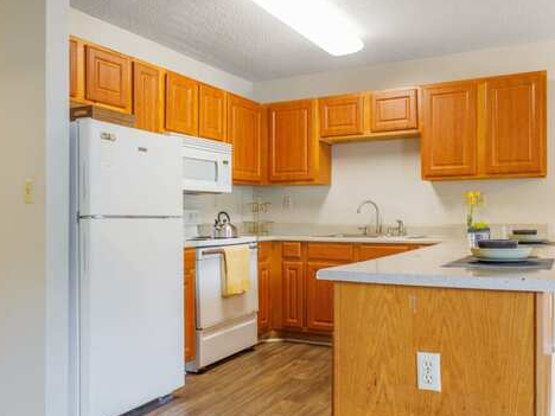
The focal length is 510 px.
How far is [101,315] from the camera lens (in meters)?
2.51

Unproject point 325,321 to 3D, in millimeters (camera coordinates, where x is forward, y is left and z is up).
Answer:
(4023, -382, -903)

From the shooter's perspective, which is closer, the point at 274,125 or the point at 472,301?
the point at 472,301

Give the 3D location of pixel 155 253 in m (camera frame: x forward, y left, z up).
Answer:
(2.83, 0.67, -0.25)

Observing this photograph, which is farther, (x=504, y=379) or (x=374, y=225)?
(x=374, y=225)

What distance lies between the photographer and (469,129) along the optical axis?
376 cm

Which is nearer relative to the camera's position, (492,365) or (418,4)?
(492,365)

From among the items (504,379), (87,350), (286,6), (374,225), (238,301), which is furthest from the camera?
(374,225)

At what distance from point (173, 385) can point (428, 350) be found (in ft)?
6.27

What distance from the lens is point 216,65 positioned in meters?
4.42

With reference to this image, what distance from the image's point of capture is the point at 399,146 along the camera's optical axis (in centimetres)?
434

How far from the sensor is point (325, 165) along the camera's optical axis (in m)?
4.53

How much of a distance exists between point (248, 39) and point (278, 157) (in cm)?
114

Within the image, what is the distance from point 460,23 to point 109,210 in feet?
8.45

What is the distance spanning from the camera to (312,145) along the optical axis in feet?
14.4

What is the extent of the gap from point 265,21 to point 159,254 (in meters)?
1.69

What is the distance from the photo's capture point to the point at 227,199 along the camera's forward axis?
4.62 metres

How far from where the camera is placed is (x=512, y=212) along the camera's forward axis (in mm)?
3876

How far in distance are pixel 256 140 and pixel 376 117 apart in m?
1.10

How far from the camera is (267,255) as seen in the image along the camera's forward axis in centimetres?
418

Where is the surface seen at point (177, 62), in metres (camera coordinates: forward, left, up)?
(4.06, 0.80, 1.16)

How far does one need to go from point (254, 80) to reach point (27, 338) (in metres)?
3.24

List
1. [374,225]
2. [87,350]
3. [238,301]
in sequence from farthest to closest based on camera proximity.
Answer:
[374,225], [238,301], [87,350]
